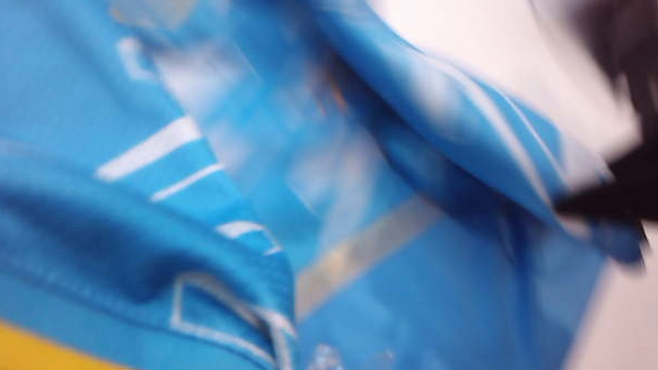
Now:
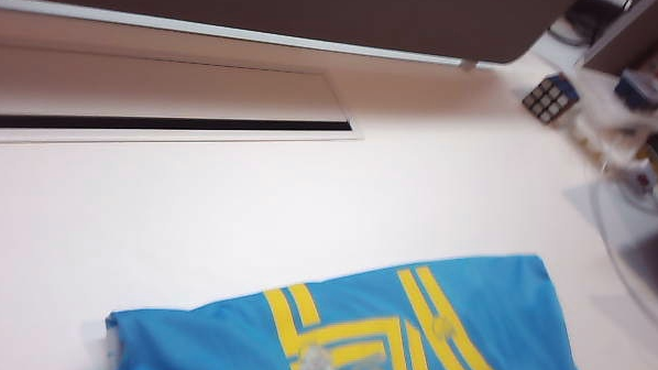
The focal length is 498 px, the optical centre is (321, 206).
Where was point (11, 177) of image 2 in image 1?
out of view
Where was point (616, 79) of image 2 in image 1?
out of view
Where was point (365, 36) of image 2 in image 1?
out of view
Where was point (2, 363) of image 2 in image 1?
out of view
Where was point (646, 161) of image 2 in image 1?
out of view
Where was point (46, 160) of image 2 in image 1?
out of view
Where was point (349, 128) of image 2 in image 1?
out of view
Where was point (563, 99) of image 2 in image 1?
out of view
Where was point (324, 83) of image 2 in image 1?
out of view
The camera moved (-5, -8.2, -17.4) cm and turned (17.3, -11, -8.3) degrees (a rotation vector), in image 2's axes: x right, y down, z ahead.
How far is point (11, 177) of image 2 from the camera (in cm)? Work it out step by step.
In image 1: out of view, so can't triangulate
Estimated depth ≈ 37.7 cm
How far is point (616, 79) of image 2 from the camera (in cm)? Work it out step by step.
In image 1: out of view, so can't triangulate
Estimated depth ≈ 87.2 cm
